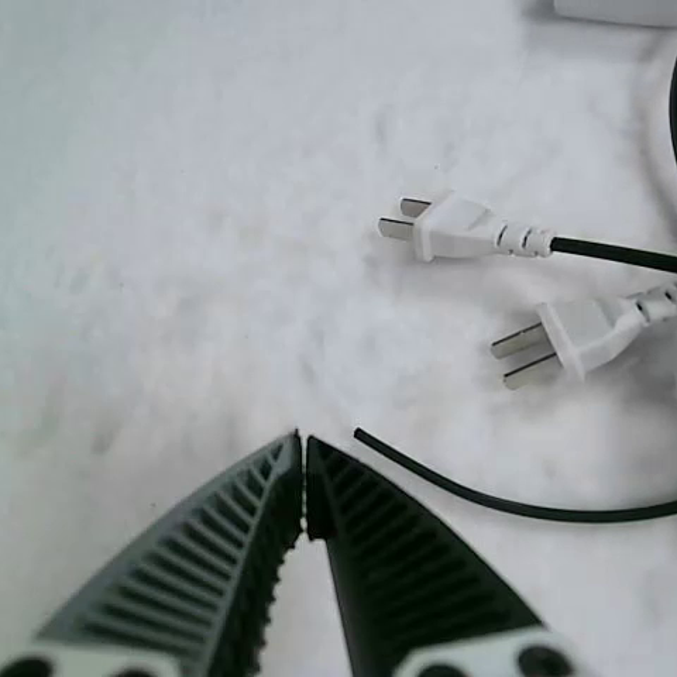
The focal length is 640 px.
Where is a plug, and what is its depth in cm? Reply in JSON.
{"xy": [584, 332], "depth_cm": 15.3}
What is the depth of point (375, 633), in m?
0.086
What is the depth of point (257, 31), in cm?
21.5
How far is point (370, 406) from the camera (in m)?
0.169
